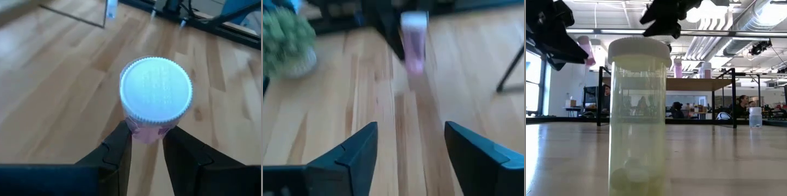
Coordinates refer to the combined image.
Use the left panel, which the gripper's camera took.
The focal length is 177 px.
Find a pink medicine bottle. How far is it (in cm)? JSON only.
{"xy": [155, 92], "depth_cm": 6.6}
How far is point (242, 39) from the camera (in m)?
0.595
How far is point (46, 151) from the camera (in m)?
0.232
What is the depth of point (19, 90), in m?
0.283
